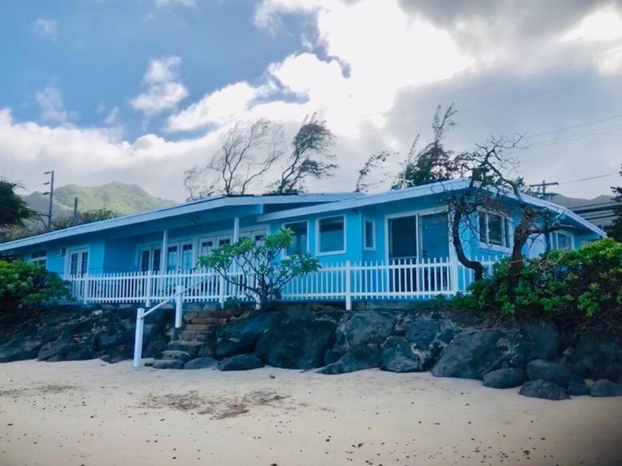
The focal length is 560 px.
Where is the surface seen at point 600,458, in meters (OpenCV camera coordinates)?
(2.79, 2.17, 5.38)

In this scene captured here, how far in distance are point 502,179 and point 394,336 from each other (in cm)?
355

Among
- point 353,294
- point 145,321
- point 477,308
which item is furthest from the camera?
point 145,321

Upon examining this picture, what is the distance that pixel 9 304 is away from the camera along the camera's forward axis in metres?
17.8

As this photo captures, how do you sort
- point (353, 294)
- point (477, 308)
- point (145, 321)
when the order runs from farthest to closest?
1. point (145, 321)
2. point (353, 294)
3. point (477, 308)

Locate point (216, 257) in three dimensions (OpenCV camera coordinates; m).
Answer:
(-2.16, 0.56, 12.80)

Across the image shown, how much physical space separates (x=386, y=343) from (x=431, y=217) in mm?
3991

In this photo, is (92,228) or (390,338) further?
(92,228)

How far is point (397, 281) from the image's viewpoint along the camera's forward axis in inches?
502

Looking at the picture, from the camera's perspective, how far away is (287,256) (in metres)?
15.2

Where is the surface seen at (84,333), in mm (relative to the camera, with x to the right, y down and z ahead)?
(-6094, 2699, 15004)

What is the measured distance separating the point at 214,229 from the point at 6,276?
22.1 feet

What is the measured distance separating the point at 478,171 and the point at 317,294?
4485mm

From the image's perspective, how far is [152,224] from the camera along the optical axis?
18.7m

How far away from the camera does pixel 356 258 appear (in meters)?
13.7

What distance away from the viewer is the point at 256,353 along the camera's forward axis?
11437mm

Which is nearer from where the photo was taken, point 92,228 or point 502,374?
point 502,374

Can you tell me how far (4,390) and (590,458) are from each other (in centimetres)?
962

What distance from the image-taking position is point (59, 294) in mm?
17480

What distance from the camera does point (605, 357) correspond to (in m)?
7.97

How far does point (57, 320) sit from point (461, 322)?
1213 centimetres

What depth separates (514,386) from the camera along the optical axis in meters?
8.04

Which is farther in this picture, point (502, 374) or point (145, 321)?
point (145, 321)
